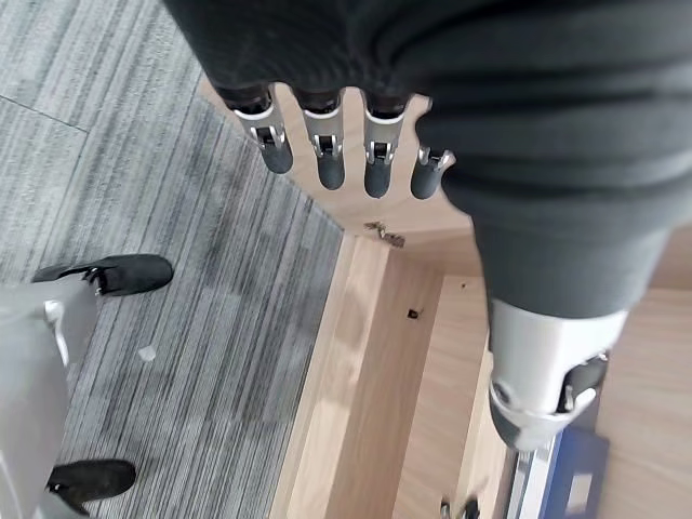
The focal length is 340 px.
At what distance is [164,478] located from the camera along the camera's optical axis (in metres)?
0.606

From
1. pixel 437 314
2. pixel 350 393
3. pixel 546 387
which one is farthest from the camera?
pixel 437 314

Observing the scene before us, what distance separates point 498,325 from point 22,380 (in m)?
0.292

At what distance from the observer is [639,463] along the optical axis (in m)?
0.542

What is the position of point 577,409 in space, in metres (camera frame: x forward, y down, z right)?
(0.089, 0.035, 0.059)

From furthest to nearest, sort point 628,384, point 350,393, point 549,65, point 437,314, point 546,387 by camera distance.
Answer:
point 437,314 > point 350,393 > point 628,384 > point 546,387 > point 549,65

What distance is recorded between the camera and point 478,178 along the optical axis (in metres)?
0.064

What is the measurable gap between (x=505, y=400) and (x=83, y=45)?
696 millimetres

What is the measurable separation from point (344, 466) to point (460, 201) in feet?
2.730

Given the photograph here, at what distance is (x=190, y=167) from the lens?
1.918 ft

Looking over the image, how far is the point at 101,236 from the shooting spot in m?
0.521

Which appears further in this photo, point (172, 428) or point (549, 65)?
point (172, 428)

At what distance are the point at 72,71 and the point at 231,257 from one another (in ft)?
1.140

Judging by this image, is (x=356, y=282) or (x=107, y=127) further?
(x=356, y=282)

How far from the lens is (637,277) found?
62 millimetres

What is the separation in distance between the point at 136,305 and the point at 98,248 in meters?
0.104

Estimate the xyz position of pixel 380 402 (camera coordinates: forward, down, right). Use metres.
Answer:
(0.819, 0.307, 0.064)

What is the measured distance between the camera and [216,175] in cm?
61.0

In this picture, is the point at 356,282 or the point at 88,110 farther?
the point at 356,282

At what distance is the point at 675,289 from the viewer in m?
0.569

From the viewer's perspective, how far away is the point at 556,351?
0.249ft

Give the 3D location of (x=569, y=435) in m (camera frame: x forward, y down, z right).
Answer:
(0.497, 0.234, 0.316)

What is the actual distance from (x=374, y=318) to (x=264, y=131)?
0.671 m
